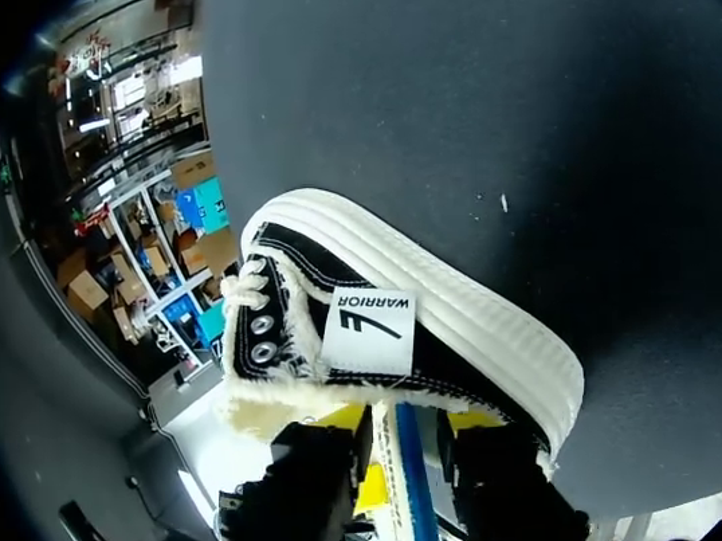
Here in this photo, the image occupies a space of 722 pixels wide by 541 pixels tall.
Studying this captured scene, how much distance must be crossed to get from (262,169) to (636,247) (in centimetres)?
29.0

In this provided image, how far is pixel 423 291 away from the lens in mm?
116

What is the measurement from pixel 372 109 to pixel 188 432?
14.644 ft

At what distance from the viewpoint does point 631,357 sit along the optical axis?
6.9 cm

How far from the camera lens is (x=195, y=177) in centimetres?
120.4

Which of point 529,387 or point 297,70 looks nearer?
point 529,387

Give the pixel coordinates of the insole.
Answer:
[389,487]

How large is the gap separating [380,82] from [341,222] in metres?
0.075

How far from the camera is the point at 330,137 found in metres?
0.154

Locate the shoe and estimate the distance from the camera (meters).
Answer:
(383, 338), 0.104 meters

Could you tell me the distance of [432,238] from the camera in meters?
0.131

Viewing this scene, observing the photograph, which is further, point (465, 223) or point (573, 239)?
point (465, 223)

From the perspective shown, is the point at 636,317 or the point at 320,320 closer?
the point at 636,317

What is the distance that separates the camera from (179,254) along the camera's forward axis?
245.6 cm

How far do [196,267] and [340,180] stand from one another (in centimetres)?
298.9

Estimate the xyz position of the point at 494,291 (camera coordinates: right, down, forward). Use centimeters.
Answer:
(5.9, 0.9, 11.6)

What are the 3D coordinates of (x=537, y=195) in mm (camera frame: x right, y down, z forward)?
(59, -27, 81)

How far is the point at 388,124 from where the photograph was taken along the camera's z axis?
11.7cm

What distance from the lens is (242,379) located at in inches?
3.77
